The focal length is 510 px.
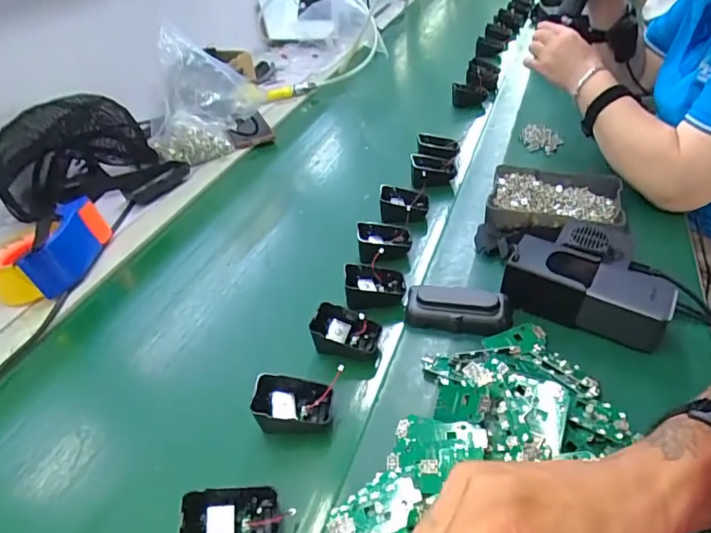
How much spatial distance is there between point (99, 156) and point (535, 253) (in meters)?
0.78

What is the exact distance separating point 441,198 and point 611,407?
1.359ft

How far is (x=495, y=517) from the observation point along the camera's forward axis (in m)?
0.19

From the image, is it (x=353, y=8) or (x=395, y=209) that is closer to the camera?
(x=395, y=209)

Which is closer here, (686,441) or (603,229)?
(686,441)

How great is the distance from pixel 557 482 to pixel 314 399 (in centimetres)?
29.2

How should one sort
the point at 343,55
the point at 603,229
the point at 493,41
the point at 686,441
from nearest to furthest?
the point at 686,441 < the point at 603,229 < the point at 493,41 < the point at 343,55

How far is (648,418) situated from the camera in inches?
16.31

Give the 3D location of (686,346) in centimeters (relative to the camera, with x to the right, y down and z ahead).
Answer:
(32.3, 7.8, 47.8)

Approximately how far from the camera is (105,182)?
89.8cm

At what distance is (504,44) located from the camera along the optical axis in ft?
4.13

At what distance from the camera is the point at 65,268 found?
2.194 feet

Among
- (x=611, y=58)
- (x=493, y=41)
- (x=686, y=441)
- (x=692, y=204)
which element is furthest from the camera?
(x=493, y=41)

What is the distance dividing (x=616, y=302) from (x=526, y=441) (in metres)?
0.17

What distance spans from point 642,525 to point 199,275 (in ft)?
1.86

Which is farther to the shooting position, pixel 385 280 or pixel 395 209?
pixel 395 209

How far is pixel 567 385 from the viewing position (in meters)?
0.44

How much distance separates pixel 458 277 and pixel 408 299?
75 mm

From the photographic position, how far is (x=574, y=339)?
0.49 m

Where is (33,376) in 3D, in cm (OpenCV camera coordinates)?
(-35.0, 12.0, 56.7)

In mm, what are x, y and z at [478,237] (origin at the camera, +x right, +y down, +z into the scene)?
(153, -36, 622)

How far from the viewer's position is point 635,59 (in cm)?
84.4

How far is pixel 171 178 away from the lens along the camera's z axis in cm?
86.8
